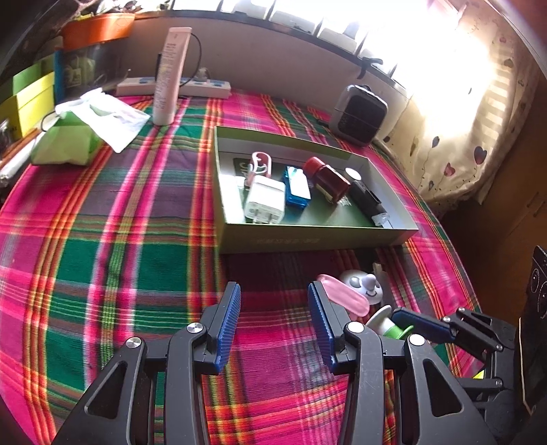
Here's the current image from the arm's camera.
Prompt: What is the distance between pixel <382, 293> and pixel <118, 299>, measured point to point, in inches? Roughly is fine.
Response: That's roughly 9 in.

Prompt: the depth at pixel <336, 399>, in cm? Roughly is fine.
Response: Pixel <336, 399> sits about 11 cm away.

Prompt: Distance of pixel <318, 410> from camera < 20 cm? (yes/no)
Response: yes

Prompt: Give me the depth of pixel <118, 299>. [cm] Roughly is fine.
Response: It's roughly 11 cm from the lens.

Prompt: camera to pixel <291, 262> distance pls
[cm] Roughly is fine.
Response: The camera is 17 cm from pixel <291, 262>.

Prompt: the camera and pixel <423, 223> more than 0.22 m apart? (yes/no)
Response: yes

